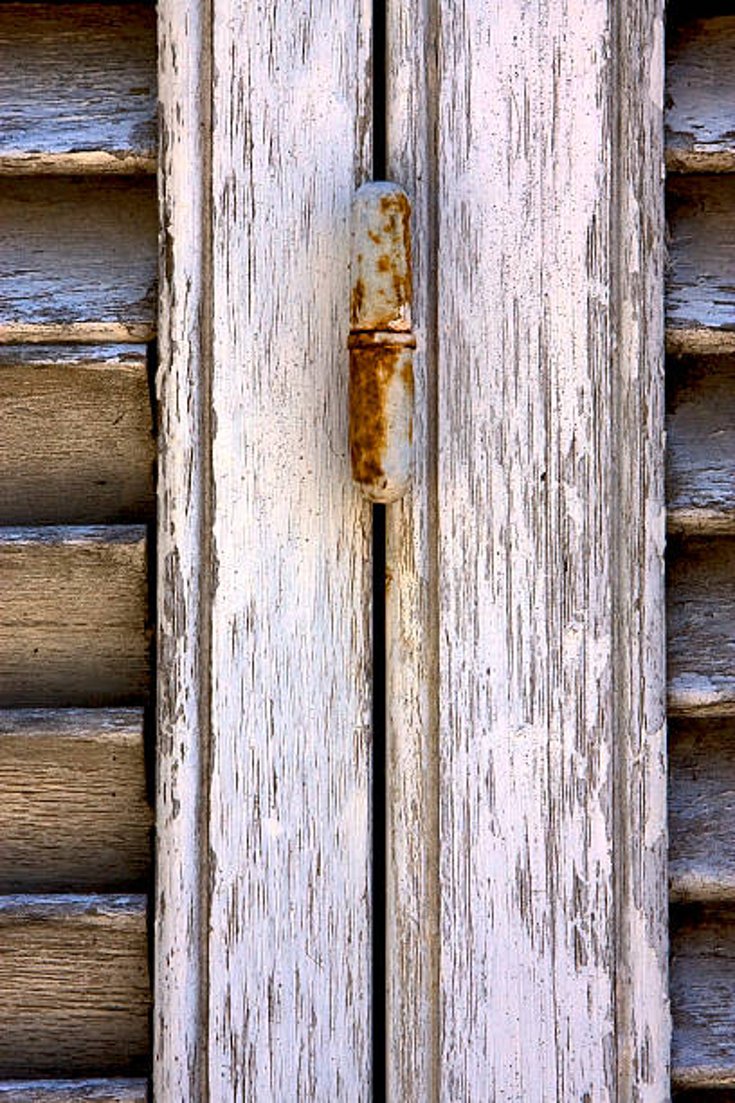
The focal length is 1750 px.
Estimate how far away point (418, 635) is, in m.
0.49
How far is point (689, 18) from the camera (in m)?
0.51
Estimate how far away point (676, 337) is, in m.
0.50
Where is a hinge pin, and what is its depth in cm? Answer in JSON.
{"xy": [382, 345], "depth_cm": 46.7}
